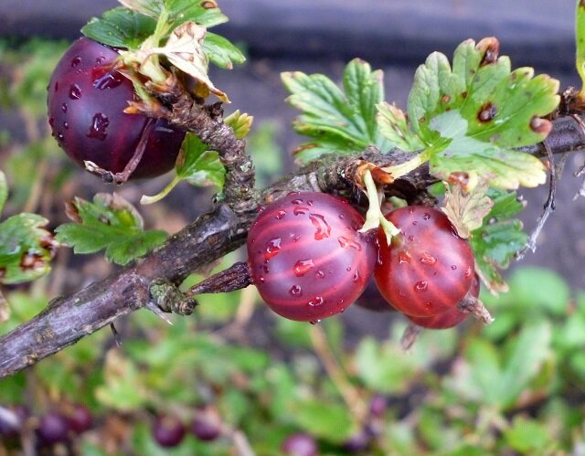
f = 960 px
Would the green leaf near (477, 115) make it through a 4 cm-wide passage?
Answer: Yes
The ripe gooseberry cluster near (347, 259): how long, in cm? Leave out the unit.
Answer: 2.8
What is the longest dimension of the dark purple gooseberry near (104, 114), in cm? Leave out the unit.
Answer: 2.0
